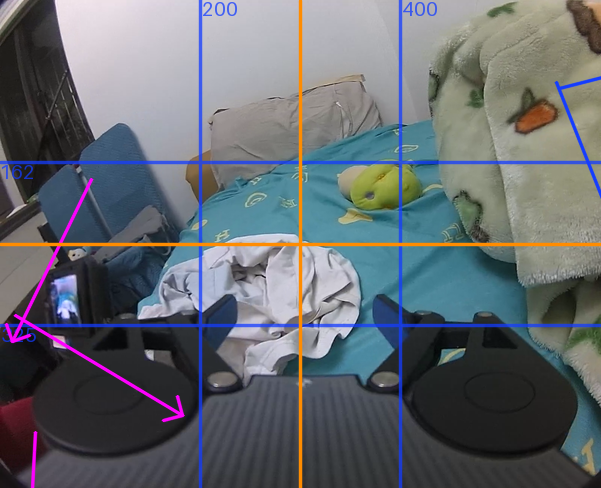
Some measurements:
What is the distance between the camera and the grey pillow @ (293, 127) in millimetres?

About 1006mm

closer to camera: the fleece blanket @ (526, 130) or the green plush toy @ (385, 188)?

The fleece blanket

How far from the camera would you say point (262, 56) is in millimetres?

About 1064mm

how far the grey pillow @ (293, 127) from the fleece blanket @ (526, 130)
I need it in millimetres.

About 913mm

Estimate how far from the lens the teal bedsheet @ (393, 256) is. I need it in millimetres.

About 388mm

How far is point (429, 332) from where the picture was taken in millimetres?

About 77mm

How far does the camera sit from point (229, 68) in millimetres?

About 1075mm

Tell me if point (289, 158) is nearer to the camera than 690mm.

No

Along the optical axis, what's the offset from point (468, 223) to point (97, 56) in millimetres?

About 650mm

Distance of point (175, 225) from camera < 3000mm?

Yes

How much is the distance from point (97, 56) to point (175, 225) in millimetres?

About 1068mm

